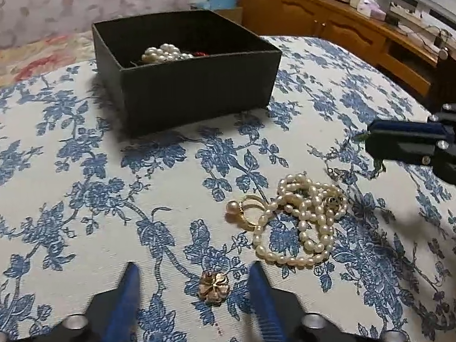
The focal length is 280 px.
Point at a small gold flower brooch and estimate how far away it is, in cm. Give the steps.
Location: (215, 288)
Edges: (198, 287), (230, 289)
Size in pixels = sqrt((230 - 198)^2 + (289 - 287)^2) = 32 px
True size: about 1.6 cm
Distance from the camera = focal length * true size / size in pixels = 280 * 1.6 / 32 = 14.0 cm
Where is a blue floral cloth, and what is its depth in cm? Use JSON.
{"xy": [13, 184], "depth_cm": 16.5}
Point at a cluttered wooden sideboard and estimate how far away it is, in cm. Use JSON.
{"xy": [332, 12], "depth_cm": 109.1}
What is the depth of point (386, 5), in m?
1.026
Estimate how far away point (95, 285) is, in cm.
13.0
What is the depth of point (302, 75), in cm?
29.1
